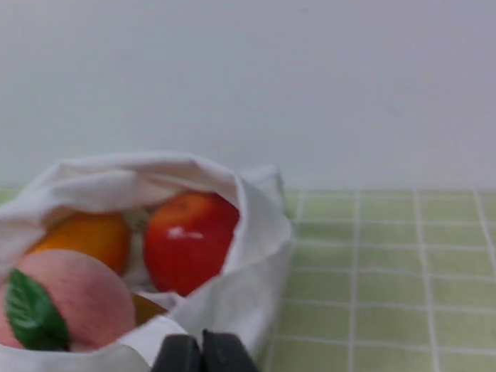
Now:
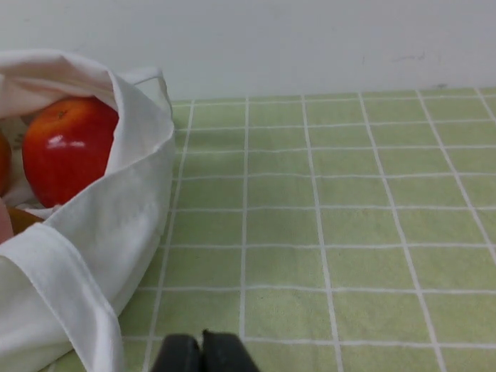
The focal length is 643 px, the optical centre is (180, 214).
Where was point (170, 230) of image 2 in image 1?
[278, 321]
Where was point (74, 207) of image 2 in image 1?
[195, 303]
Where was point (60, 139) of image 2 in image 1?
[179, 229]
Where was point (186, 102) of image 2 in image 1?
[296, 192]
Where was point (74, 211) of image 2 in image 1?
[195, 307]
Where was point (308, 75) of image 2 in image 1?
[420, 170]
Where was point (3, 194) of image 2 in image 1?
[120, 276]
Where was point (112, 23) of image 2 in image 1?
[227, 116]
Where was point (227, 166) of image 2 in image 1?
[336, 258]
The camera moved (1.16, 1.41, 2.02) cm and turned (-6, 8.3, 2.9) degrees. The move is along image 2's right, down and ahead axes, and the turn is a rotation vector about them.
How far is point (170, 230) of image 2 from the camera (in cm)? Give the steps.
Same point in image 1: (278, 321)
Lens distortion: small
With the camera's turn undone = (278, 321) rotated by (6, -8.3, -2.9) degrees = (187, 249)
Shift in y = 249 - 230 = 19 px
Pixels from centre = 249 - 214 = 35 px
Depth = (focal length * move down - pixels from centre * move ahead) / shift = (643 * 1.41 - 35 * 2.02) / 19 = (906.63 - 70.7) / 19 = 835.93 / 19 = 44.0 cm
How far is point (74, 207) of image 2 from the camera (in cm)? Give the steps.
Same point in image 1: (195, 303)
Lens distortion: small
With the camera's turn undone = (195, 303) rotated by (6, -8.3, -2.9) degrees = (104, 237)
Shift in x = 104 - 74 = 30 px
Pixels from centre = 104 - 180 = -76 px
Depth = (focal length * move right - pixels from centre * move ahead) / shift = (643 * 1.16 - (-76) * 2.02) / 30 = (745.88 - (-153.52)) / 30 = 899.4 / 30 = 30.0 cm
